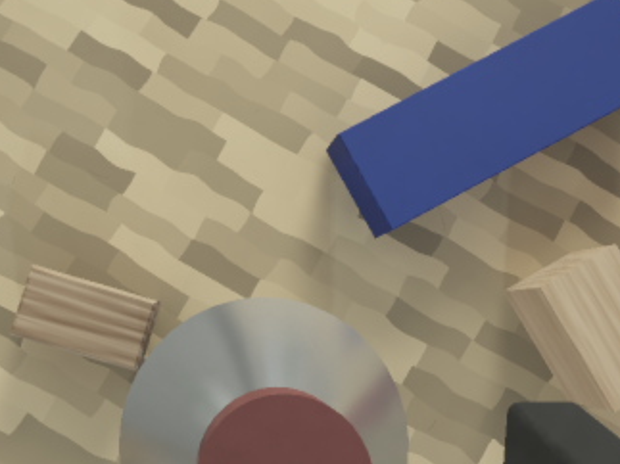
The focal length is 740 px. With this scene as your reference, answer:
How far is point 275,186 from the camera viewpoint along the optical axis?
0.274 m

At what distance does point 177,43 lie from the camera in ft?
0.901

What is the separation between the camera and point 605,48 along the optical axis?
270 millimetres

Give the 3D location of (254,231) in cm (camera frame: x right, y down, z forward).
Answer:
(-2.1, 0.0, 27.1)

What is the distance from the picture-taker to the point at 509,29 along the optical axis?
293 mm

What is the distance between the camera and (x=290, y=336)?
15.8 cm

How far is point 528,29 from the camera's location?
294mm

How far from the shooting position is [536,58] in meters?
0.266

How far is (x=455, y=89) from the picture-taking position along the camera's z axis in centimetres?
26.1

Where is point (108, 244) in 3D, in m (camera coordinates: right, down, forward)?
(-0.073, 0.004, 0.262)
